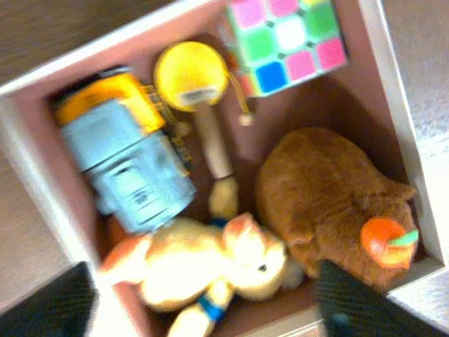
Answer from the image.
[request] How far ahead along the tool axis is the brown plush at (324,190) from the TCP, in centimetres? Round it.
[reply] 7 centimetres from the fingertips.
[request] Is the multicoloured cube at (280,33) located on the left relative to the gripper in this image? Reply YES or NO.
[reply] NO
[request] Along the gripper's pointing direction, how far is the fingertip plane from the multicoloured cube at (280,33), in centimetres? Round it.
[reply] 12 centimetres from the fingertips.
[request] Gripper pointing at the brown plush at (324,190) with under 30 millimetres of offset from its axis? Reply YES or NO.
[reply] NO
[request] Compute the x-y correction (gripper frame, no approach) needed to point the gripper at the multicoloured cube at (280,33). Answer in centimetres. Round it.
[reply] It's 4 centimetres right and 7 centimetres up.
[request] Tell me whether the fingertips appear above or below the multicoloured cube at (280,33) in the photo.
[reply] The fingertips appear below the multicoloured cube at (280,33) in the photo.
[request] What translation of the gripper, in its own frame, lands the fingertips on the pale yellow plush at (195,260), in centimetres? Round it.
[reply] Go 1 centimetre left, 7 centimetres down and 8 centimetres forward.
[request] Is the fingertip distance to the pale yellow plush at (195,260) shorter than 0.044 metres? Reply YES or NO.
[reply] NO
